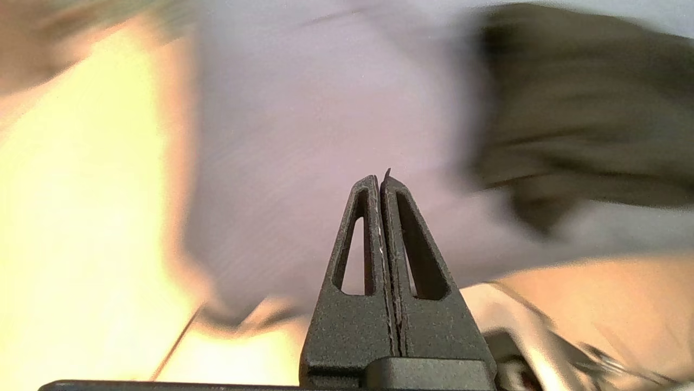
Q1. If I'm looking through this camera, how far away is the point at column 586, row 108?
A1. Around 38.7 centimetres.

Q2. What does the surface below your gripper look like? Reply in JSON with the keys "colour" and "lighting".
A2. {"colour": "tan or light orange-brown", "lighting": "very bright on the left side"}

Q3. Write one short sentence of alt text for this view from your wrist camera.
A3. A black two-fingered gripper points toward blurry pale and dark cloth over a brightly lit tan surface.

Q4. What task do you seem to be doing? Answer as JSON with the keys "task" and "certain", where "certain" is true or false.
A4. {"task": "handling or moving cloth", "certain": false}

